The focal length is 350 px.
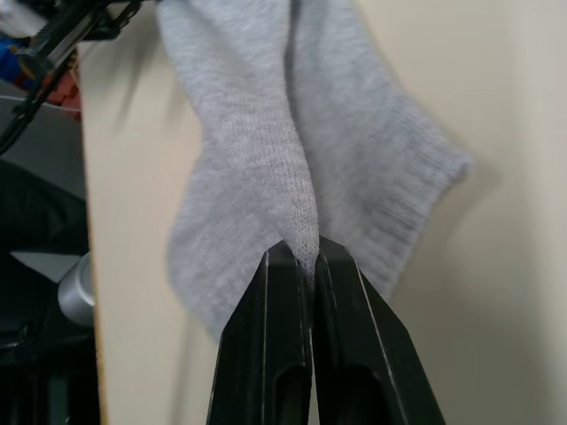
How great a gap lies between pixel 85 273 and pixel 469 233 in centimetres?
37.2

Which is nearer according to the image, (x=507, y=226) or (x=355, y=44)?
(x=507, y=226)

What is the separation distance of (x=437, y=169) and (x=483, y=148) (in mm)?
16

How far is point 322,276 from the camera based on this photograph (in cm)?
7.3

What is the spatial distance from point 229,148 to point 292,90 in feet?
0.139

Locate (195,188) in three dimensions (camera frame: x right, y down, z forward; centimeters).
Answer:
(-3.7, -0.9, 14.6)

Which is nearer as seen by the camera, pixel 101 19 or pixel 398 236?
pixel 398 236

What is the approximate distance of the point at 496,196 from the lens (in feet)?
0.326

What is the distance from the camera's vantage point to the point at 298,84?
137mm

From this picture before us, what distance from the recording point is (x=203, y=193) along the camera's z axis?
0.140 metres

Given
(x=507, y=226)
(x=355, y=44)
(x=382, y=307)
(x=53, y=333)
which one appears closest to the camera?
(x=382, y=307)

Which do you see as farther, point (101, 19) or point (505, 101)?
point (101, 19)

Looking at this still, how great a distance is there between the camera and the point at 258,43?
14.3cm

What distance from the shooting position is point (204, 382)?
13.5 centimetres

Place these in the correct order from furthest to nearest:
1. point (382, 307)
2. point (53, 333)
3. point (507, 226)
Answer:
1. point (53, 333)
2. point (507, 226)
3. point (382, 307)

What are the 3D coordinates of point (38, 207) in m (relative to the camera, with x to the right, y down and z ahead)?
(-0.555, -0.005, 0.776)

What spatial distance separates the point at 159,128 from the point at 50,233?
0.758 m

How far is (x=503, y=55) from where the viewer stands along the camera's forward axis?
0.365ft

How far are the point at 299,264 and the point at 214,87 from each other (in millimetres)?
81

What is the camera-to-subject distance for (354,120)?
117 mm

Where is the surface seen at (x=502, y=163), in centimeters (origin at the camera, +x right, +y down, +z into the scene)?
(6.4, -1.4, 10.1)

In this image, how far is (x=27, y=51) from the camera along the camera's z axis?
15.3 cm
